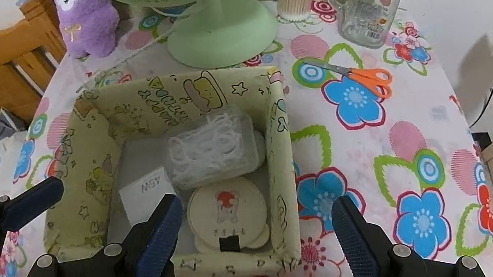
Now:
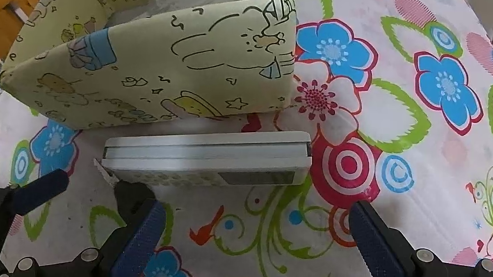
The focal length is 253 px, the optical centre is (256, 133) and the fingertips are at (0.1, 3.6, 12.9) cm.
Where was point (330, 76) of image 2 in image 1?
[323, 231]
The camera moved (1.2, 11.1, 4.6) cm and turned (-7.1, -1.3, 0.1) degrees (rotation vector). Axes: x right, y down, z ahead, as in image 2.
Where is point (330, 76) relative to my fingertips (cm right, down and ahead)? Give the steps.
Match in image 1: (323, 231)
Lens distortion: too large to triangulate
Depth ≈ 18.7 cm
Right of the camera ≈ 5.7 cm
Down from the camera ≈ -4.5 cm
Offset = (right, down, depth) - fingertips = (5.7, -4.5, 18.7) - (0.1, 3.6, 12.9) = (5.6, -8.1, 5.8) cm
Between the fingers? no
